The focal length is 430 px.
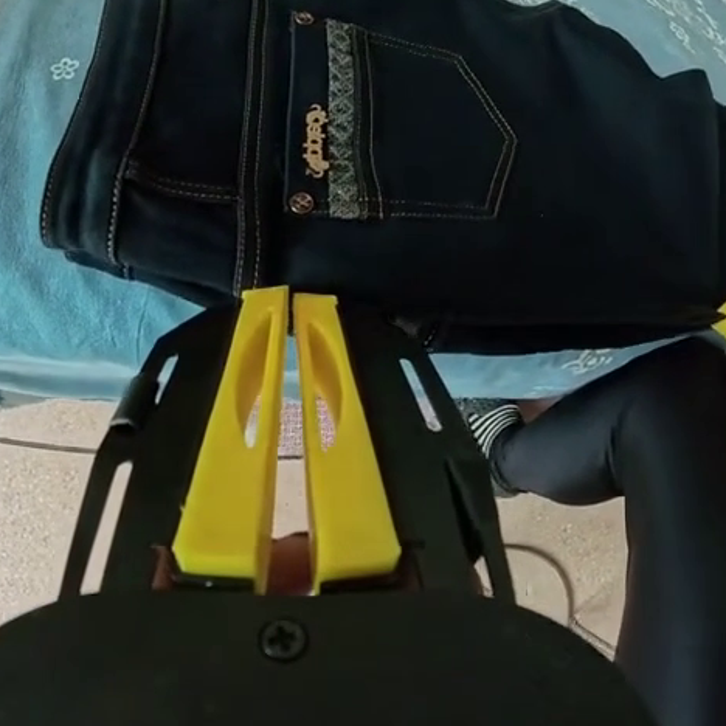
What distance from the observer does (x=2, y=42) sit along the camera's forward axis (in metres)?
0.19

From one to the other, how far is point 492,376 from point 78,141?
0.29m

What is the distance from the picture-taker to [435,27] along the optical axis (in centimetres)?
24.4

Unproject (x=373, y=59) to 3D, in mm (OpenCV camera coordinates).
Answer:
(12, -179, 222)

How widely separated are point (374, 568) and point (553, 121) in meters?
0.30

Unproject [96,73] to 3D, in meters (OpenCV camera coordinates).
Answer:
(-0.136, -0.151, 0.167)

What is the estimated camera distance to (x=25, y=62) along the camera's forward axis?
0.633ft

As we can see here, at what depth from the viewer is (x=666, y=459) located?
0.30m

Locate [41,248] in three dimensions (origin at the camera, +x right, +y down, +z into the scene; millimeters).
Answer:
(-174, -59, 189)

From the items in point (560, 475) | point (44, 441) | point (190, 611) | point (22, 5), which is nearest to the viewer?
point (190, 611)

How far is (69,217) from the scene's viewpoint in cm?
16.5

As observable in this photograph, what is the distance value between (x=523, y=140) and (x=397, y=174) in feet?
0.33

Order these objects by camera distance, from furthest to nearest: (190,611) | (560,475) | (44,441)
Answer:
(44,441)
(560,475)
(190,611)

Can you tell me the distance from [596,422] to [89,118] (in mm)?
459

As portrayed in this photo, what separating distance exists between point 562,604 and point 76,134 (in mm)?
1074

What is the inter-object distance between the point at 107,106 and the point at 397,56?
17.5cm

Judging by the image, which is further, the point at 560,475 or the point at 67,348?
the point at 560,475

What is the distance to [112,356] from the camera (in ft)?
0.69

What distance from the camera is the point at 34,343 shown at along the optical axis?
0.652 ft

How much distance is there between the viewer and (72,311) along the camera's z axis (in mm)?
196

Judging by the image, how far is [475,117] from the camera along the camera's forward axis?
23.9cm

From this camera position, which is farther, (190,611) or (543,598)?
(543,598)

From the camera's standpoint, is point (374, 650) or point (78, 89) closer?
point (374, 650)
